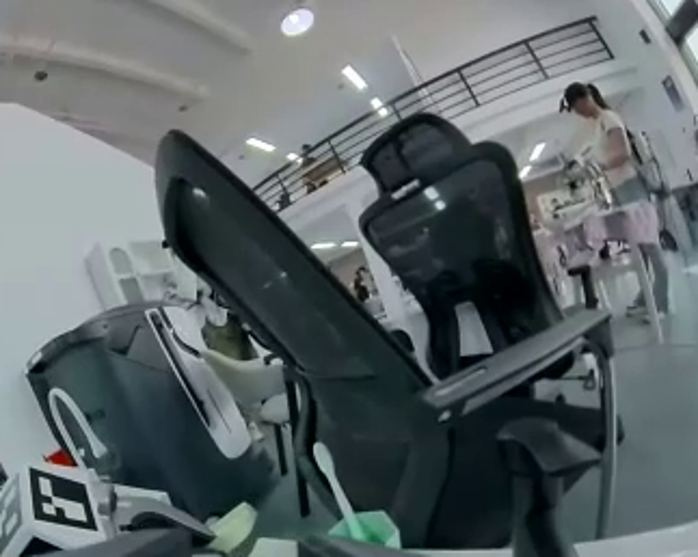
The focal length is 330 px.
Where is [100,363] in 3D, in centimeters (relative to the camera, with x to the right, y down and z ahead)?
(-85.4, 26.1, 88.6)

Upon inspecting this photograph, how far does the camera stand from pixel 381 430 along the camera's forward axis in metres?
0.40

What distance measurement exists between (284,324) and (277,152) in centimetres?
784.1

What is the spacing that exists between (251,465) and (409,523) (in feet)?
3.98

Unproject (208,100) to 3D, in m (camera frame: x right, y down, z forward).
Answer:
(-2.648, -3.874, 6.325)

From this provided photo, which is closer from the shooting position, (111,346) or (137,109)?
(111,346)

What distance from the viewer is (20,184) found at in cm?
151.4

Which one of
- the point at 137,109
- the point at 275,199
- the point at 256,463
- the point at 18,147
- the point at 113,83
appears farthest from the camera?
the point at 275,199

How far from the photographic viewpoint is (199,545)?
8.35 inches

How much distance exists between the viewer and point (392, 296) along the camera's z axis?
19.232 ft

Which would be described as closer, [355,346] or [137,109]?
[355,346]

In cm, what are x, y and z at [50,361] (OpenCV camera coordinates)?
(-110.1, 25.3, 86.0)

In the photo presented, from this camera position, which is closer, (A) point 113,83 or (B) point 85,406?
(B) point 85,406

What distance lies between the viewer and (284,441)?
150.4cm

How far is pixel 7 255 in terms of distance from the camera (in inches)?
45.92

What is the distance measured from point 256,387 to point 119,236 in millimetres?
2217

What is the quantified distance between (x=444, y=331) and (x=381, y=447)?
28.63 inches

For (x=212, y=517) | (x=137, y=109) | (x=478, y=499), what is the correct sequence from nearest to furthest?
1. (x=478, y=499)
2. (x=212, y=517)
3. (x=137, y=109)

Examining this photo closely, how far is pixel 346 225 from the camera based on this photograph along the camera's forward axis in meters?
6.66

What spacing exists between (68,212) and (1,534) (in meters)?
2.79

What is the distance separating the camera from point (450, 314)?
102.3cm

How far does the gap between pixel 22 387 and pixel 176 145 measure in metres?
1.51

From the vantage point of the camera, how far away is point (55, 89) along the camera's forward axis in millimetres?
3880
